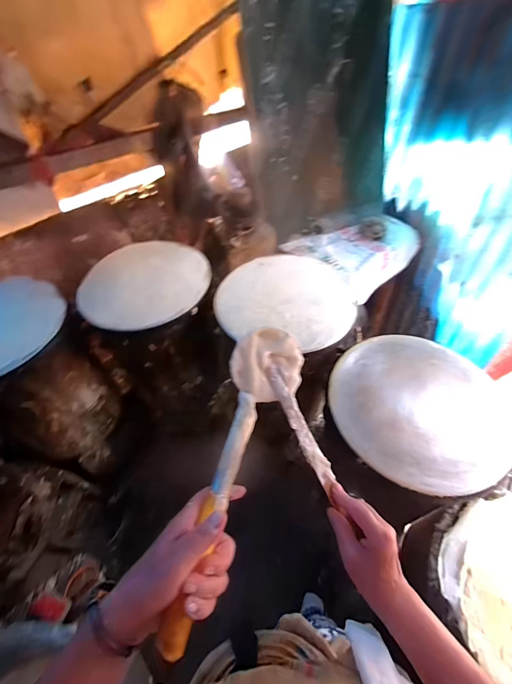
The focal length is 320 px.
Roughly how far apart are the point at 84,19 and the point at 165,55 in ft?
0.682

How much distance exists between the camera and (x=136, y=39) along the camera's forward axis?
0.868 metres

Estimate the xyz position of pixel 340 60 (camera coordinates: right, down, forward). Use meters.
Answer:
(0.281, -0.930, 1.045)

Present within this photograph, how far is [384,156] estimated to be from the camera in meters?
1.199

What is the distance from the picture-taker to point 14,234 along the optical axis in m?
1.055

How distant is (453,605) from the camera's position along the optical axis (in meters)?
0.565

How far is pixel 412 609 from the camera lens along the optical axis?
0.351 meters

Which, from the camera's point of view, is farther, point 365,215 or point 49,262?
point 365,215

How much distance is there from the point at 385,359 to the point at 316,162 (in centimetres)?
77.2

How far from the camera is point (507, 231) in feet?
3.205

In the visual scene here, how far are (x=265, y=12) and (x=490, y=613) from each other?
152.5 centimetres

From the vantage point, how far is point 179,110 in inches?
38.97

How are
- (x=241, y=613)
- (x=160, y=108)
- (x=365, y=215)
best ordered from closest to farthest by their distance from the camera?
(x=160, y=108) → (x=241, y=613) → (x=365, y=215)

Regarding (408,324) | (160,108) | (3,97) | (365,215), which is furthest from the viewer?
(408,324)

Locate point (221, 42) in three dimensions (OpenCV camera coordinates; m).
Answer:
(-0.110, -0.959, 1.013)

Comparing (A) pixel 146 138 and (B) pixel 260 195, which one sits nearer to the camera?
(A) pixel 146 138

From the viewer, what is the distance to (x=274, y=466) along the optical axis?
4.305ft

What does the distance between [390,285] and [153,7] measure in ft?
4.335

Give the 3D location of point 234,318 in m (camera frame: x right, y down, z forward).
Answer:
(-0.056, -0.063, 0.834)

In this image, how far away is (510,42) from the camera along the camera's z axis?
0.809 metres

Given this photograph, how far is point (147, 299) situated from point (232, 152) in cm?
71.6

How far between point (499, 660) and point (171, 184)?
1436mm

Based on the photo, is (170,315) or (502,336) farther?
(502,336)
